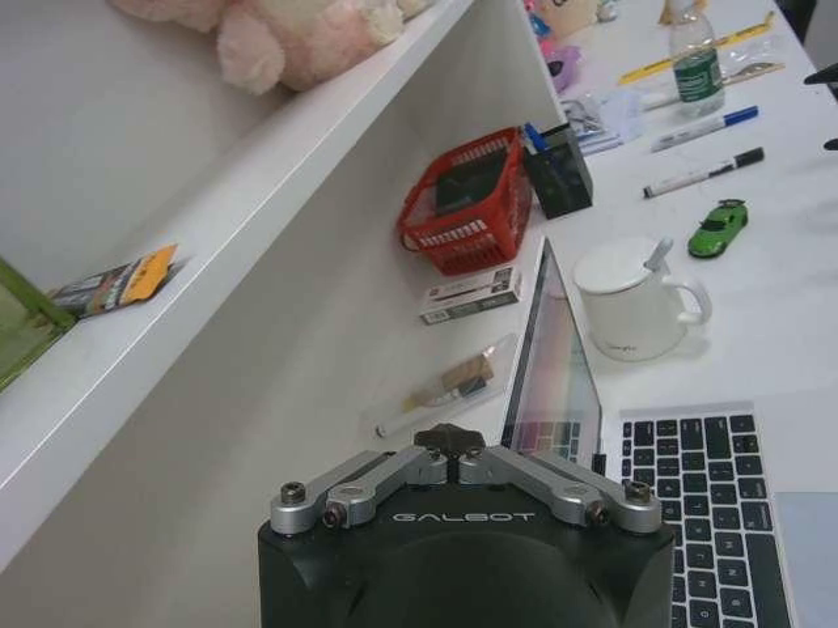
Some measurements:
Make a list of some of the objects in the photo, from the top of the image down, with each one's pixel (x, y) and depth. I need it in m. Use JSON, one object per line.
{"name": "pink plush toy", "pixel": [300, 45], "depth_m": 0.535}
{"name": "plastic bottle", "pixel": [693, 51], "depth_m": 0.744}
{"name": "purple toy", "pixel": [562, 63], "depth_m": 1.153}
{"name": "clear plastic bag", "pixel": [612, 121], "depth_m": 0.917}
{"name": "marker pen", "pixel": [716, 123], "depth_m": 0.744}
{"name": "marker pen", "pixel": [536, 138], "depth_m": 0.771}
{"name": "marker pen", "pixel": [754, 156], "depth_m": 0.643}
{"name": "black pen holder", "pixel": [559, 175], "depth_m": 0.749}
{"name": "green toy car", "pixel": [720, 226], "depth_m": 0.572}
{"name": "red plastic basket", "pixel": [487, 233], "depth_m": 0.726}
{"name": "orange black snack packet", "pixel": [125, 285], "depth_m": 0.251}
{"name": "white small box", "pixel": [500, 287], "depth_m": 0.693}
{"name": "white mug", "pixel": [635, 312], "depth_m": 0.474}
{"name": "clear plastic bag", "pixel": [470, 382], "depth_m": 0.593}
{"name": "silver laptop", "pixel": [706, 469], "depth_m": 0.396}

